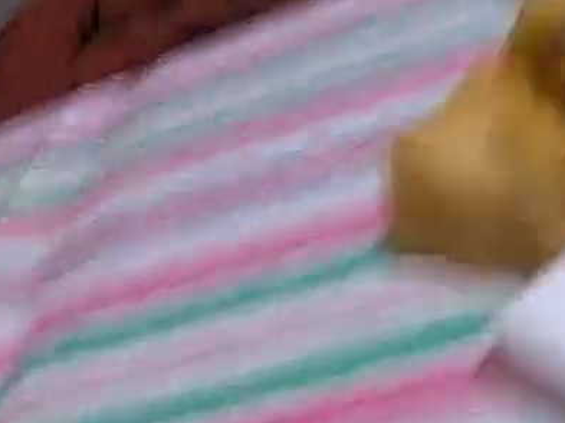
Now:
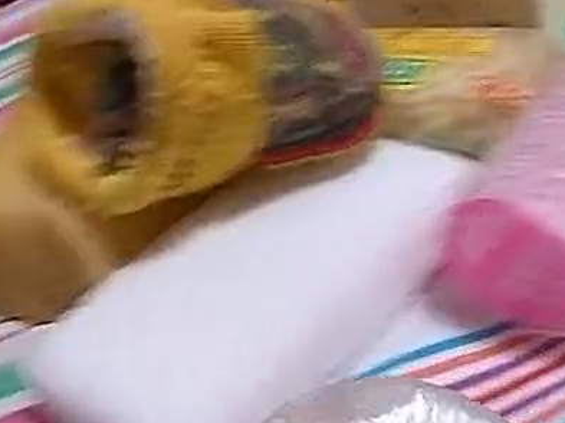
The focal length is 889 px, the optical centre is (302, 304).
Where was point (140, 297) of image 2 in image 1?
out of view
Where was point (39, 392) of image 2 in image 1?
[507, 345]
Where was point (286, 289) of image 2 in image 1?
out of view
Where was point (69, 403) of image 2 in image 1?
[541, 359]
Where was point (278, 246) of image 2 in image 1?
out of view
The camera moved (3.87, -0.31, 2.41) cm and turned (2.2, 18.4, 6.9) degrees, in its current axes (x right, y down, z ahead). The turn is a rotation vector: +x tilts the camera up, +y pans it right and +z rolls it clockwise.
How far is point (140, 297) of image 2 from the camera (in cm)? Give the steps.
Match in image 1: out of view, so can't triangulate
Depth by eye: about 18.7 cm
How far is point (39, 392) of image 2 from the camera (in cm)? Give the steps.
Match in image 1: (507, 345)
Lens distortion: too large to triangulate
Depth by eye: about 18.2 cm
